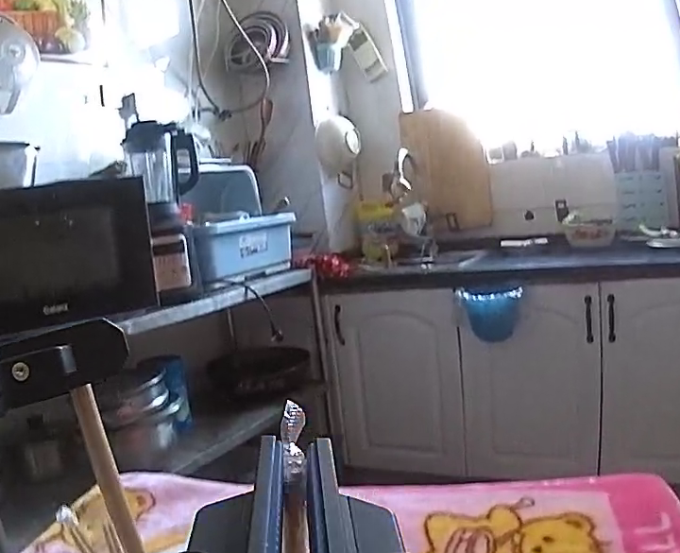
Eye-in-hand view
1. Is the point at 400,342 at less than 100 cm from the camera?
No.
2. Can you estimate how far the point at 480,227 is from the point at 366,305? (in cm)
61.5 cm.
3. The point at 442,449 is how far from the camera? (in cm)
170.8 cm.
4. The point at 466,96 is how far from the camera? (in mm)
2172 mm.
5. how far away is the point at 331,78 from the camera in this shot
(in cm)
216.9 cm.
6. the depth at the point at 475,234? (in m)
2.103 m.
